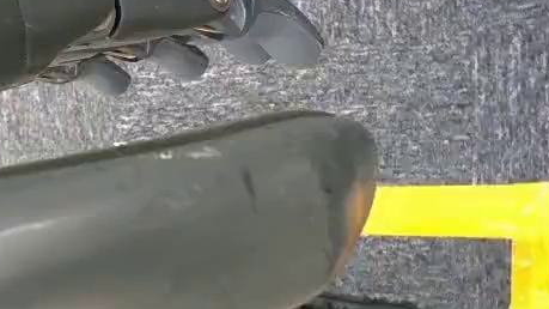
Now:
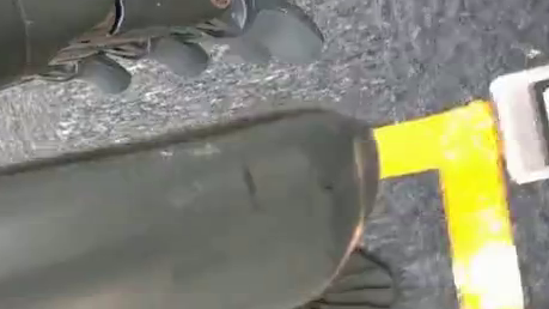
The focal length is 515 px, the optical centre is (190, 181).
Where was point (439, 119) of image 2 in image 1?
[522, 188]
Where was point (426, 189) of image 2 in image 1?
[493, 258]
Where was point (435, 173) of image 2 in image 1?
[507, 243]
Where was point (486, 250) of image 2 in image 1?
out of view
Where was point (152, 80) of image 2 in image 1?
[222, 92]
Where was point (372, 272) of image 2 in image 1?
out of view
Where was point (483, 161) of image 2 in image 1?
out of view
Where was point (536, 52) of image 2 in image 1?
out of view
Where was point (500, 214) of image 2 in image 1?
out of view
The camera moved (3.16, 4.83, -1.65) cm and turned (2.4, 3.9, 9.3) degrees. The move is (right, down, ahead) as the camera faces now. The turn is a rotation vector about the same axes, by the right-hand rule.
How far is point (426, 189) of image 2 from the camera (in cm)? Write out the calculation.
In image 1: (493, 258)
Lens distortion: small
Corrected for the turn = (493, 258) rotated by (-2.4, -3.9, -9.3) degrees = (459, 231)
Disparity in y = 231 - 189 = 42 px
Pixels from centre = 231 - 181 = 50 px
Depth = (focal length * move down - pixels from centre * move ahead) / disparity = (515 * 4.83 - 50 * (-1.65)) / 42 = (2487.45 - (-82.5)) / 42 = 2569.95 / 42 = 61.2 cm
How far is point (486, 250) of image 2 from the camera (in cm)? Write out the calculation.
In image 1: out of view, so can't triangulate
Depth ≈ 59.5 cm
